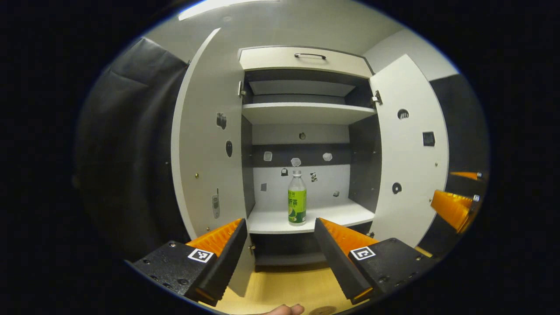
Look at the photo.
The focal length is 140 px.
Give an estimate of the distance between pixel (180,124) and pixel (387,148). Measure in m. I'd say 0.509 metres.
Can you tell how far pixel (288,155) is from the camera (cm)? 65.0 centimetres or so.
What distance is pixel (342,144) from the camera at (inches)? About 25.8 inches.
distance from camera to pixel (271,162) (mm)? Its depth is about 649 millimetres.
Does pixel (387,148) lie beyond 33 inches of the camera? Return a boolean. False
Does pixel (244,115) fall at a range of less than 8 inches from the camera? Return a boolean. False
